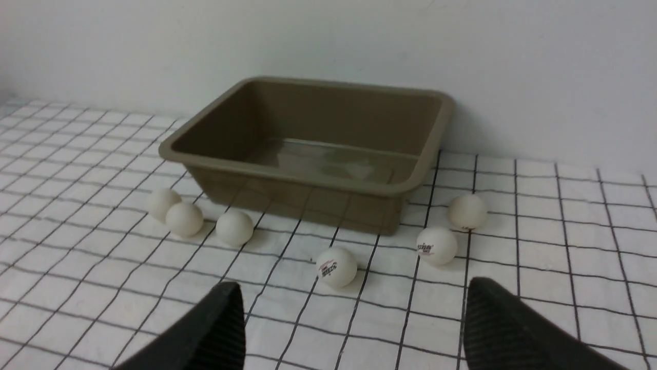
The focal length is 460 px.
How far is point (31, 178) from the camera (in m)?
0.65
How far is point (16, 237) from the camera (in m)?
0.55
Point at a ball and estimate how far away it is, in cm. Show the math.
Location: (336, 265)
Endpoints: (320, 255), (352, 279)
Apparent size = √((352 - 320)² + (279 - 255)²) = 40 px
True size ≈ 3.8 cm
Distance = focal length · true size / apparent size = 460 · 3.8 / 40 = 43.7 cm
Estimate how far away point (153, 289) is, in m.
0.47
